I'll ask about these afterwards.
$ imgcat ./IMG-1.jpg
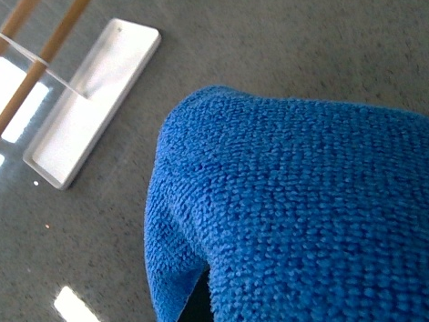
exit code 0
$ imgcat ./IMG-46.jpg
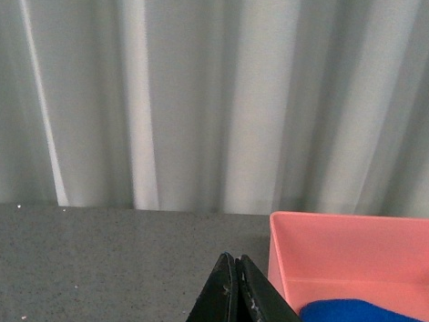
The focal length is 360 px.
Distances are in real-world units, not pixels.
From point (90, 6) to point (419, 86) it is 19.2 inches.
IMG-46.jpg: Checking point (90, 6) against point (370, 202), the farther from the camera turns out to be point (370, 202).
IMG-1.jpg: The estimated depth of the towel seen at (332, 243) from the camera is 2.3 inches.
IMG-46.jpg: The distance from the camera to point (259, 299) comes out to 3.0 inches.
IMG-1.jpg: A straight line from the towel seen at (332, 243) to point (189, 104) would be 2.1 inches long.
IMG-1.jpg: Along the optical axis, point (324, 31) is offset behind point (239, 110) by 11.9 inches.
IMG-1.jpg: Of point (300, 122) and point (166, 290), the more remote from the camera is point (166, 290).
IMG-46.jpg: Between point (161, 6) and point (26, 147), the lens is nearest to point (161, 6).
